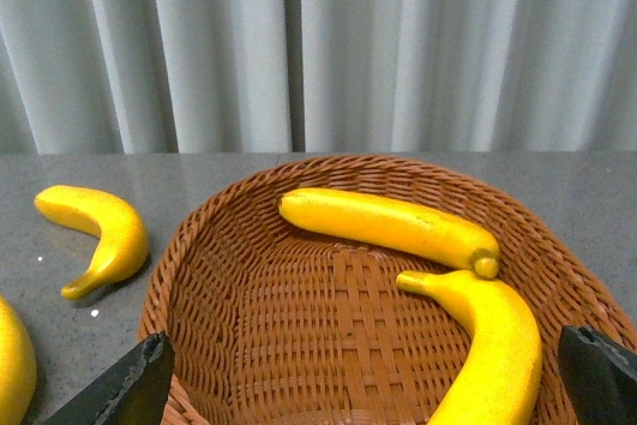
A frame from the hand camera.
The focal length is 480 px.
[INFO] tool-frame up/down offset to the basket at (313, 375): down 6 in
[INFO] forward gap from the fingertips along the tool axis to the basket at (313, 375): 5 in
